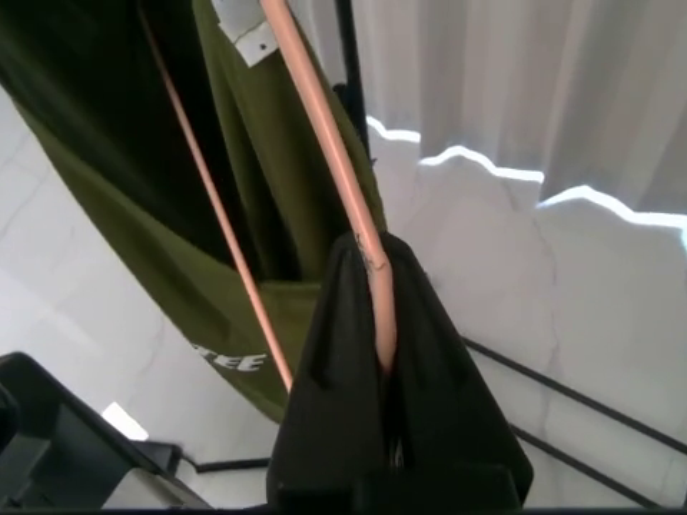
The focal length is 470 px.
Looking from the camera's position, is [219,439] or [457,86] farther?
[457,86]

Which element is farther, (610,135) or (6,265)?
(6,265)

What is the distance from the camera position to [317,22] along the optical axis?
144.6cm

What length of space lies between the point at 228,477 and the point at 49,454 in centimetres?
75.6

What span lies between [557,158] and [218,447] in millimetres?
1176

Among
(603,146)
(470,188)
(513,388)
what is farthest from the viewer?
(470,188)

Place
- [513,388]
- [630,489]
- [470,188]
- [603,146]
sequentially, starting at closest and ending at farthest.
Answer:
[630,489] < [513,388] < [603,146] < [470,188]

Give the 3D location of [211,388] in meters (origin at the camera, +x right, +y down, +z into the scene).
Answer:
(-0.353, 0.348, 1.215)

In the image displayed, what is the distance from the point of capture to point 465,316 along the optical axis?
1.23 m

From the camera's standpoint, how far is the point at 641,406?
3.397ft

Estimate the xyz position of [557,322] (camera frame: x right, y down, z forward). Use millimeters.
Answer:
(540, 165, 1181)

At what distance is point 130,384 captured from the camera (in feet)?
4.13

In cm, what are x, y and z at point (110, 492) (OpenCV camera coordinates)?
(-19.4, 19.6, 37.5)

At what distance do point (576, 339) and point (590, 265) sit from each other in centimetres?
23.1

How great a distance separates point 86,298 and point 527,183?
4.762 feet

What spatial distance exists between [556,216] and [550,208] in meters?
0.04

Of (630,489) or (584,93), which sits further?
(584,93)

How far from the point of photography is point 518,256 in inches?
51.53

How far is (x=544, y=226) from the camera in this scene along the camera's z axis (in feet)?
4.43

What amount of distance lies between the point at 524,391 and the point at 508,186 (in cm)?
65.5

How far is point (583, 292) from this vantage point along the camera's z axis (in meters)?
1.22

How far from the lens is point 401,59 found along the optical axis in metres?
1.40

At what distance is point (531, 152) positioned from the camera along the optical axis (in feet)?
4.57
